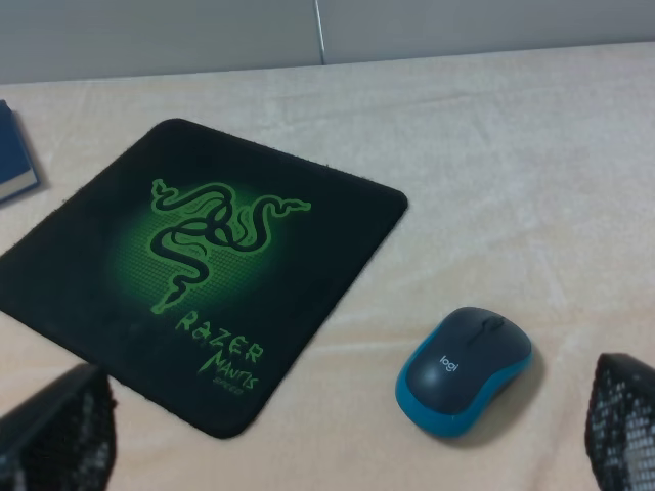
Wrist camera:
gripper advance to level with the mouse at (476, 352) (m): 0.223
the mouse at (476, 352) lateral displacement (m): 0.087 to the right
